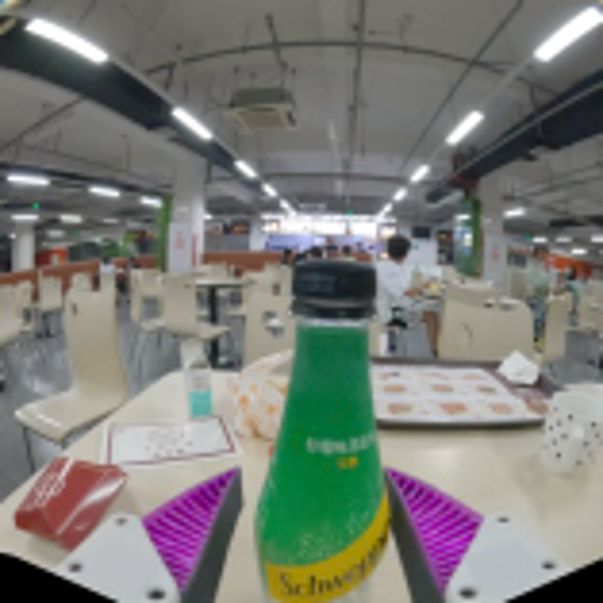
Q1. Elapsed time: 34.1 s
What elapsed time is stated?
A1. The stated elapsed time is 34.1 s.

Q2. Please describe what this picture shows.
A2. The picture shows a green Schweppes bottle with a black cap positioned between the jaws of a gripper, above a pale table holding a tray and other items, in a large dining hall with many chairs and ceiling lights.

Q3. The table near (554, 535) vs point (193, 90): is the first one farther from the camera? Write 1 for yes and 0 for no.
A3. 0

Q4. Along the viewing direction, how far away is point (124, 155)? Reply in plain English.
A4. Depth: 5.46 m.

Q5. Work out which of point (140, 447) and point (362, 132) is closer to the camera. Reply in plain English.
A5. Point (140, 447) is closer to the camera.

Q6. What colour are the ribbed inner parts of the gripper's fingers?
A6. The ribbed inner parts of the gripper's fingers are purple.

